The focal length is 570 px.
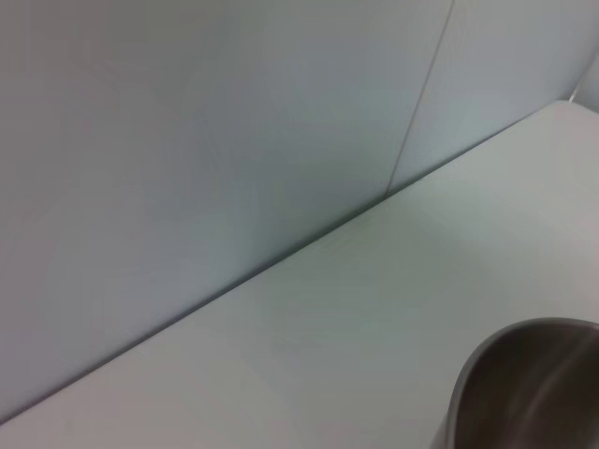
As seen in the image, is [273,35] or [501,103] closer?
[273,35]

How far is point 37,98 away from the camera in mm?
225

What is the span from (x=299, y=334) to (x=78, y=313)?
138mm

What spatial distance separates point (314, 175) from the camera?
409mm

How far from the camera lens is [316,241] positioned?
448mm

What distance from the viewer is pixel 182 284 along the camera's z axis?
0.370m

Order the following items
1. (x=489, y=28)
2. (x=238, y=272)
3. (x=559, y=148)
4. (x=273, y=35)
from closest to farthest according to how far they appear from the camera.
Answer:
1. (x=273, y=35)
2. (x=238, y=272)
3. (x=489, y=28)
4. (x=559, y=148)

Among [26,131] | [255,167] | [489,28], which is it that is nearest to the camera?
[26,131]

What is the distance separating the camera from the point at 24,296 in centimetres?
28.2

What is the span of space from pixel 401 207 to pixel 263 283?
0.514 ft

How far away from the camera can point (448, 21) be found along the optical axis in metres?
0.416

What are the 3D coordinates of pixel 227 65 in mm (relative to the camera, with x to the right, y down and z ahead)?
(-33, -81, 286)

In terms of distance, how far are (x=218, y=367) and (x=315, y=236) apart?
0.501ft

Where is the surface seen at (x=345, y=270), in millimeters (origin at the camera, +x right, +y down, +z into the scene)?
(39, 33, 425)

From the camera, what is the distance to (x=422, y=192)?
514mm

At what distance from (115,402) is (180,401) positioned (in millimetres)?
35

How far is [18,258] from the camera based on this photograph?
10.45 inches

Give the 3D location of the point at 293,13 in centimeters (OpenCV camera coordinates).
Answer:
(0.0, -11.1, 29.8)

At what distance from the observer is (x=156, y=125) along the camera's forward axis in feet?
0.907

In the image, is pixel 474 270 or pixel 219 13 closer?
pixel 219 13

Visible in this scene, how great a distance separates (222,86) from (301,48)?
0.183 ft

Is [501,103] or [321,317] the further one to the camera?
[501,103]

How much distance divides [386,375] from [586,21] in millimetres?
480
